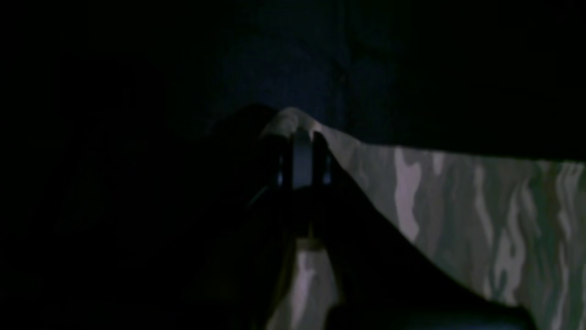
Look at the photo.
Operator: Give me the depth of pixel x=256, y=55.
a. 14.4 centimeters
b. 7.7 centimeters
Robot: a.
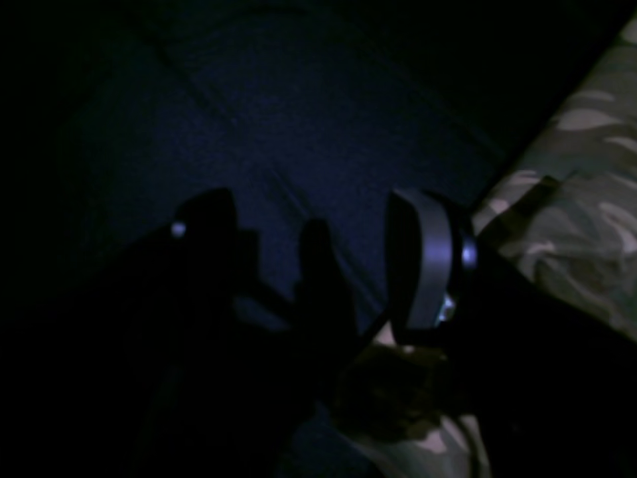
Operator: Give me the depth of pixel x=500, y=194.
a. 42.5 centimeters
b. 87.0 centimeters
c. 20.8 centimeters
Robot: c.
